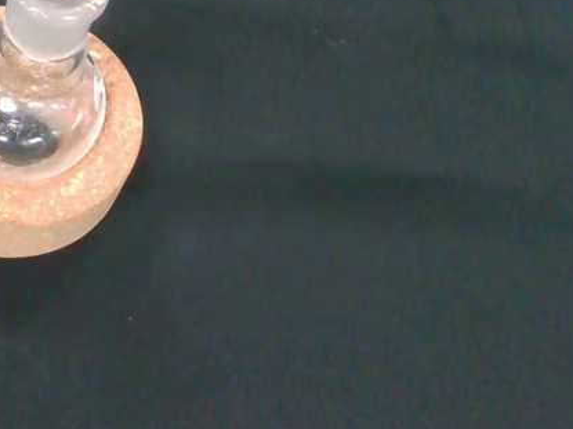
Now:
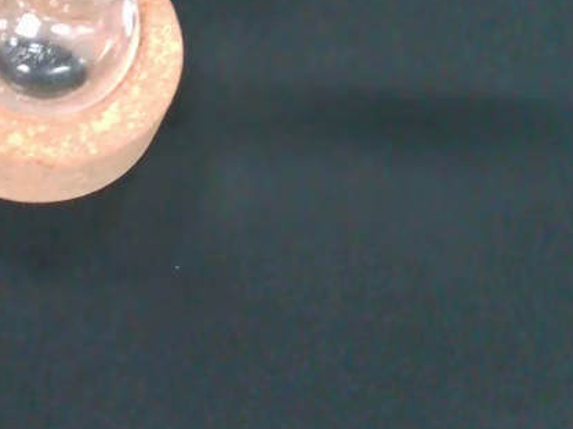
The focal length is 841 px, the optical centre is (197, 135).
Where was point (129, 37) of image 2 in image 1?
[96, 113]
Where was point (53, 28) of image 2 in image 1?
[29, 105]
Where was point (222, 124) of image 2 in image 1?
[177, 191]
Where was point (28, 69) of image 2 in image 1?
[6, 140]
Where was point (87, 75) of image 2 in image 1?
[58, 145]
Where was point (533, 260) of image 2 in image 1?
[448, 320]
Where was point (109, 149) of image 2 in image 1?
[74, 212]
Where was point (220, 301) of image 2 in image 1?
[168, 350]
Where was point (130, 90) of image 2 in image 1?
[95, 160]
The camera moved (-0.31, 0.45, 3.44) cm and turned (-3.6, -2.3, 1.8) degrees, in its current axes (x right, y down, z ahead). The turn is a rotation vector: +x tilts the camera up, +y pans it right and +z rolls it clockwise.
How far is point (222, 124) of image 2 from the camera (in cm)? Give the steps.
Same point in image 1: (177, 191)
Lens distortion: small
Without the rotation = (177, 191) rotated by (3.6, 2.3, -1.8) degrees = (212, 138)
Disparity in y = 138 - 124 = 14 px
Pixels from centre = 138 - 135 = 3 px
Depth = (focal length * move down - pixels from centre * move ahead) / disparity = (841 * 0.45 - 3 * 3.44) / 14 = (378.45 - 10.32) / 14 = 368.13 / 14 = 26.3 cm
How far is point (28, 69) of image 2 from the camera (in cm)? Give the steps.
Same point in image 1: (6, 140)
Lens distortion: small
Without the rotation = (6, 140) rotated by (3.6, 2.3, -1.8) degrees = (40, 93)
Disparity in y = 93 - 69 = 24 px
Pixels from centre = 93 - 135 = -42 px
Depth = (focal length * move down - pixels from centre * move ahead) / disparity = (841 * 0.45 - (-42) * 3.44) / 24 = (378.45 - (-144.48)) / 24 = 522.93 / 24 = 21.8 cm
